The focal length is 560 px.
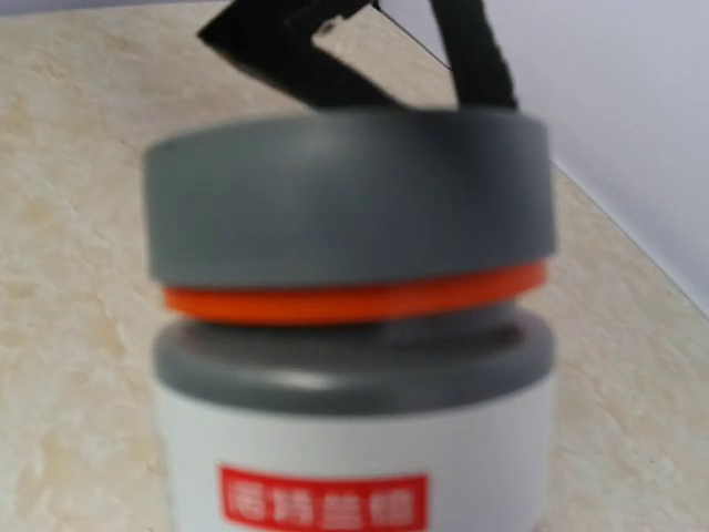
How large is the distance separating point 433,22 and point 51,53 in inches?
20.28

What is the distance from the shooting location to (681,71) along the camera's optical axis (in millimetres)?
522

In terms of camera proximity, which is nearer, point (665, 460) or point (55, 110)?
point (665, 460)

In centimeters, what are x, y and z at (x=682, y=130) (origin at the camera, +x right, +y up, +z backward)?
(35.4, 14.4, -53.8)

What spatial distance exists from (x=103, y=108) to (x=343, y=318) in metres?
0.500

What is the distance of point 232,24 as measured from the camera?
12.8cm

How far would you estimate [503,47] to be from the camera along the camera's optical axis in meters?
0.694

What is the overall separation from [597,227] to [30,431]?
1.794ft

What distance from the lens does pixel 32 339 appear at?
313 millimetres

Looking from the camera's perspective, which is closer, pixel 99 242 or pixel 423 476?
pixel 423 476

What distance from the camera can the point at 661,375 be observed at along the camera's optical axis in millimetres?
452

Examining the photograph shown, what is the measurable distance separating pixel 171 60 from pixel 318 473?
23.12 inches

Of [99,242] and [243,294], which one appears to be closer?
[243,294]

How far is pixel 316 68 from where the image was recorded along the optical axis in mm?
120

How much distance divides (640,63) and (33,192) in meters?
0.601

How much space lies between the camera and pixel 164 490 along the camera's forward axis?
0.282 metres

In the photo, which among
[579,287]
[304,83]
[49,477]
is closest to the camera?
[304,83]

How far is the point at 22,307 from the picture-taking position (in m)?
0.324

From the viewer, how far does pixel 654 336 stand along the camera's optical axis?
0.484 metres

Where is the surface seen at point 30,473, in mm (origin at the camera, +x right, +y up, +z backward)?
(-167, -108, -263)

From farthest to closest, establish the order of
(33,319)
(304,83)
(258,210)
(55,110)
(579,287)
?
1. (579,287)
2. (55,110)
3. (33,319)
4. (304,83)
5. (258,210)

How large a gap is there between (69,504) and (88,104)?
354mm

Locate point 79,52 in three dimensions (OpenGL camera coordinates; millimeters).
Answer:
(-274, 217, -522)
